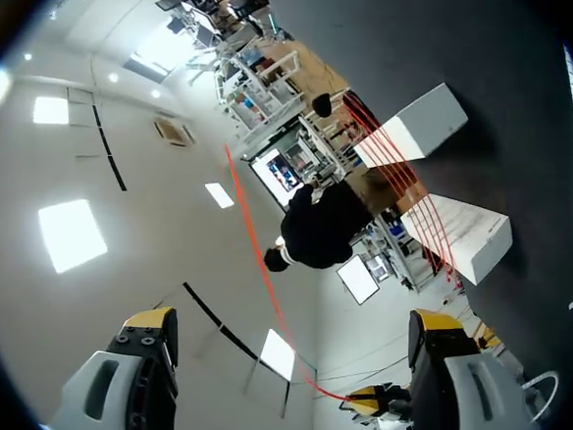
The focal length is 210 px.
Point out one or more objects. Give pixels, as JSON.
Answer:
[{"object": "free strand", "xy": [258, 257]}]

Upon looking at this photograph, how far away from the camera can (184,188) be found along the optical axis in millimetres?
2979

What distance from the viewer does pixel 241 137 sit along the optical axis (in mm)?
4369

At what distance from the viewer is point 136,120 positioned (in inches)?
104.16

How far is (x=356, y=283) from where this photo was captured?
8.031ft

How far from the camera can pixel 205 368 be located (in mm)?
1359

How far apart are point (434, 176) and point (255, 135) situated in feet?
15.266

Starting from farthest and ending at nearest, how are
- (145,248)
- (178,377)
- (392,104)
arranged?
1. (145,248)
2. (178,377)
3. (392,104)

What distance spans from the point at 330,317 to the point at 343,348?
1083mm

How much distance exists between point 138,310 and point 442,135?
195.3cm

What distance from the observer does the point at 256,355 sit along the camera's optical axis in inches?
77.89

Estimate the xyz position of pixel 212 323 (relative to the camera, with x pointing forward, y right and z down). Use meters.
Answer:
(1.834, -0.779, 1.111)

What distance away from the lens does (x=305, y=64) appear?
2444 millimetres

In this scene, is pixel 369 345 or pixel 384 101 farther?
pixel 369 345

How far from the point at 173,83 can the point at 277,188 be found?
517.4 centimetres

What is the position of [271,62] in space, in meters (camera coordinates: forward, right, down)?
(3.702, -0.371, -3.420)

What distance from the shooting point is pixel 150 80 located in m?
3.813

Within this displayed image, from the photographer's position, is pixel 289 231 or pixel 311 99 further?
pixel 311 99
